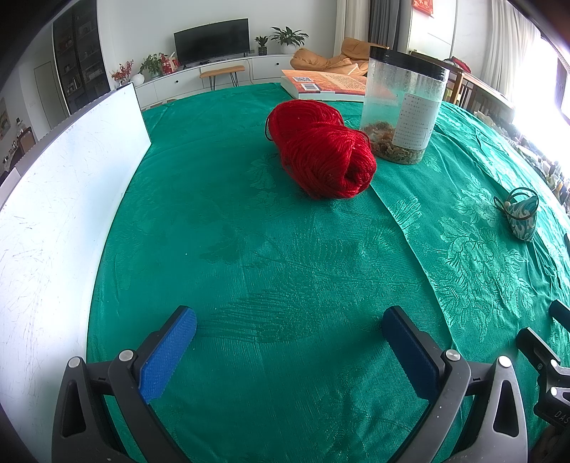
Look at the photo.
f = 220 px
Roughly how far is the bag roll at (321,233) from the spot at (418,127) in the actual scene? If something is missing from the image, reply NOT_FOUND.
NOT_FOUND
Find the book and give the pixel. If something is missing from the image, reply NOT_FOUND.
(320,85)
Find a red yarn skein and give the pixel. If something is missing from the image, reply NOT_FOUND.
(320,149)
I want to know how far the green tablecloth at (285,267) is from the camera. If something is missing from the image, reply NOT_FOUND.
About 13.2 cm.
